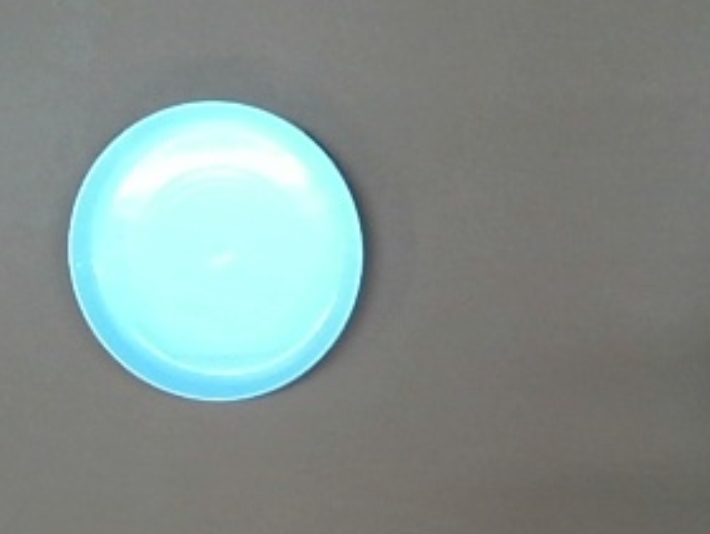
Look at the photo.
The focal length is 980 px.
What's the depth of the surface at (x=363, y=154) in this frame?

around 62.3cm

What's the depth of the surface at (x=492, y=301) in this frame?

around 62.0cm

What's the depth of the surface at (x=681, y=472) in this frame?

around 61.6cm

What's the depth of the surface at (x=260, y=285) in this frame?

around 62.6cm

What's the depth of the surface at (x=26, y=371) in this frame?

around 64.4cm

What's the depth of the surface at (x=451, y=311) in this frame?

around 62.3cm

